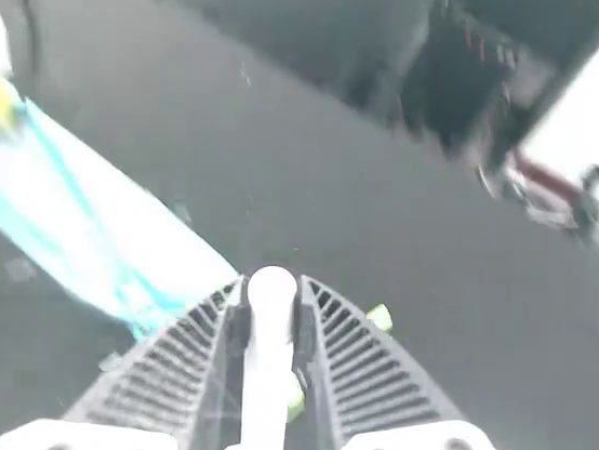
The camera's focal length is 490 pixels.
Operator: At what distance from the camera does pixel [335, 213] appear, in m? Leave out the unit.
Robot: 0.437
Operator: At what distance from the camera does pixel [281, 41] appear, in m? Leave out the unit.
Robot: 0.739
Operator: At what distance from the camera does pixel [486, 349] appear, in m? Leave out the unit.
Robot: 0.383
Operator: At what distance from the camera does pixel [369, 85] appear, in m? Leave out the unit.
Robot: 0.797
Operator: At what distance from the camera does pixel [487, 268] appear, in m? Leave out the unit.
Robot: 0.436
